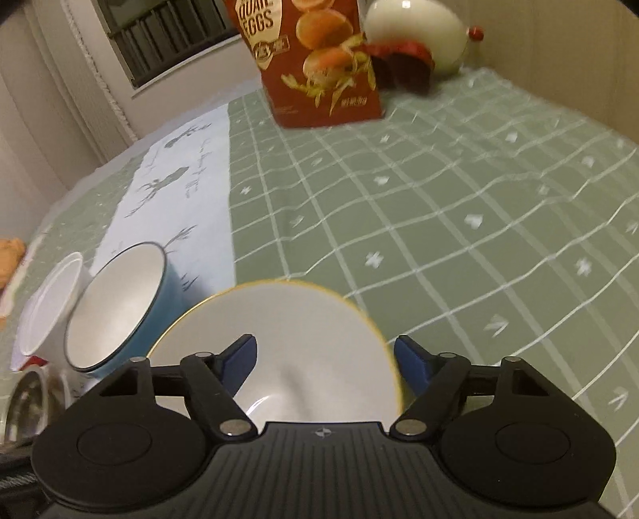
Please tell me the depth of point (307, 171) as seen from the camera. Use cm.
It's 35.7 cm away.
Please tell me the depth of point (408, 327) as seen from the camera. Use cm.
It's 18.3 cm away.
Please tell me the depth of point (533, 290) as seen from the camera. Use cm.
It's 16.9 cm away.
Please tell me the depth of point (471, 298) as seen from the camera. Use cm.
It's 18.2 cm away.
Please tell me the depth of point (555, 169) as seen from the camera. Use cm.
It's 23.2 cm away.
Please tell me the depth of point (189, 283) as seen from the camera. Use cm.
It's 28.2 cm away.
